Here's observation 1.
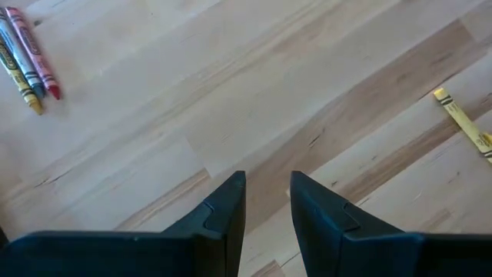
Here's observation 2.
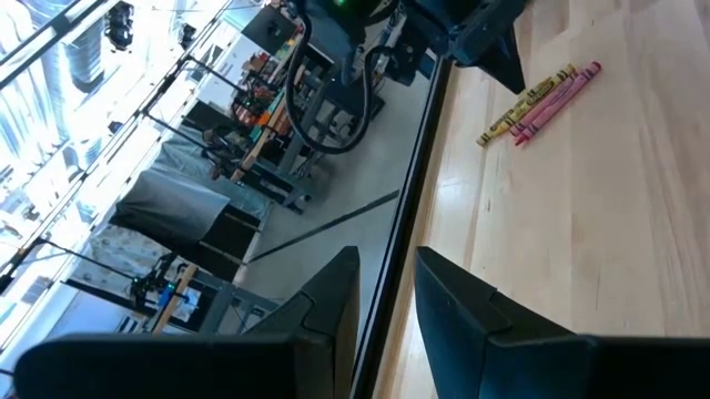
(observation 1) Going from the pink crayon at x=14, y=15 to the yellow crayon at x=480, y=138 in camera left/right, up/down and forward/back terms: 16 in right, 4 in down and 0 in forward.
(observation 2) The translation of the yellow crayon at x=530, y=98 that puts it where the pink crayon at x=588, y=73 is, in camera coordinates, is 1 in right, 0 in up and 2 in back.
